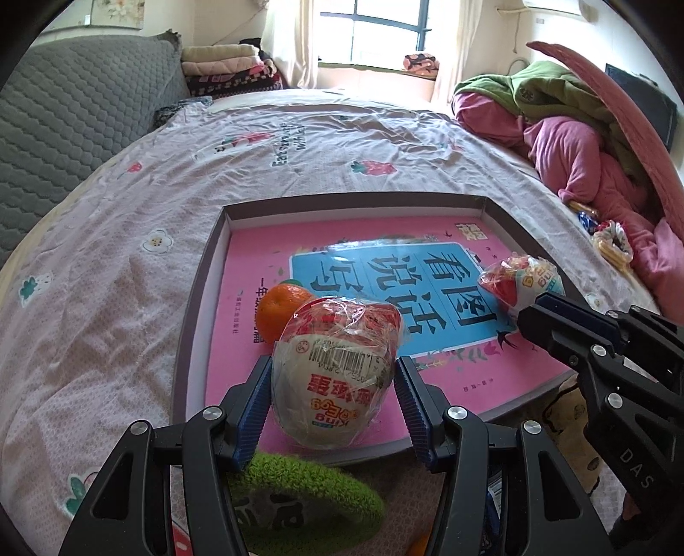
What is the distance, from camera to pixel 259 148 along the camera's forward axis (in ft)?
1.327

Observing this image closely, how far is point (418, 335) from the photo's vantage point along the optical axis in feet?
0.558

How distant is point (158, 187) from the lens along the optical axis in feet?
1.000

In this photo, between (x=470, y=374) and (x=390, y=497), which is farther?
(x=470, y=374)

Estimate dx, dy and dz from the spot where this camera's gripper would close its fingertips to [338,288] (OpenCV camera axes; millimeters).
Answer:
(1, -38, 70)

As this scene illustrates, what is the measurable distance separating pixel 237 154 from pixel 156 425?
416 mm

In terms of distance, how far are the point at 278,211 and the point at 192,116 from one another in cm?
74.7

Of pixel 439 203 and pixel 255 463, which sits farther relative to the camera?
pixel 439 203

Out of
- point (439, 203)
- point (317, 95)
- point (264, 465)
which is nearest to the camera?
point (264, 465)

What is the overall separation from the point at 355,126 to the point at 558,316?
59.5 centimetres

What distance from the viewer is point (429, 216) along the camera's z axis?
0.277 m

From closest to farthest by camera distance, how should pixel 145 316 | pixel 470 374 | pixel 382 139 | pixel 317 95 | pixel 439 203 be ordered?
pixel 470 374, pixel 145 316, pixel 439 203, pixel 382 139, pixel 317 95

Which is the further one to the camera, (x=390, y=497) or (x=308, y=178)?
(x=308, y=178)

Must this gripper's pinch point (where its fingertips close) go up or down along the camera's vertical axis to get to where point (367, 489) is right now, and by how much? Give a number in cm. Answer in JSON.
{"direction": "down", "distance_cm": 3.9}

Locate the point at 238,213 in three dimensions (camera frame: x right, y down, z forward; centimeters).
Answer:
(-9.8, -7.9, 24.0)

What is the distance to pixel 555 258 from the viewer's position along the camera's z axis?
0.248m

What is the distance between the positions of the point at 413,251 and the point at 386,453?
7.13 inches

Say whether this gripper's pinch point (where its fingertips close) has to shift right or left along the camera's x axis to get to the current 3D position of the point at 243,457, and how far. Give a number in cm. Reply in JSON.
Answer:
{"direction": "left", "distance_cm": 3.0}

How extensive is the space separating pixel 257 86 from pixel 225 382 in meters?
1.864

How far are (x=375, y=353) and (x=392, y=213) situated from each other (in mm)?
206

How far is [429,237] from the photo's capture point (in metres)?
0.253

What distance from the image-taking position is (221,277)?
0.204 meters

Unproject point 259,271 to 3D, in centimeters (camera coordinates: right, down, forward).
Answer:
(-6.5, -1.8, 21.1)

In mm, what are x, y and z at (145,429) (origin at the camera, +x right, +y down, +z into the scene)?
(-62, 44, 60)

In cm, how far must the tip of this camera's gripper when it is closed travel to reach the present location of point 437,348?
7.3

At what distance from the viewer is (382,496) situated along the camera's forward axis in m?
0.103

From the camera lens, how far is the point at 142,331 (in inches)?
6.44
